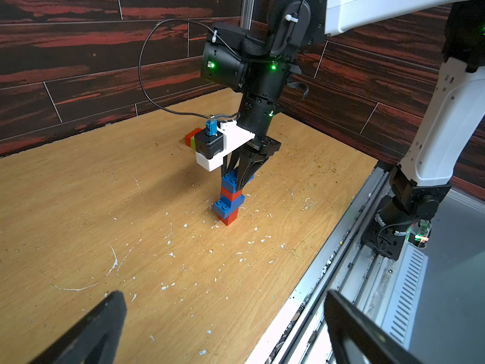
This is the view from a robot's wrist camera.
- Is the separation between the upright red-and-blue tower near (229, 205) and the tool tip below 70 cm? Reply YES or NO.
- YES.
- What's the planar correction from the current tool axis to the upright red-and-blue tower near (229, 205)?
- 1.8 cm to the right, 12.9 cm down.
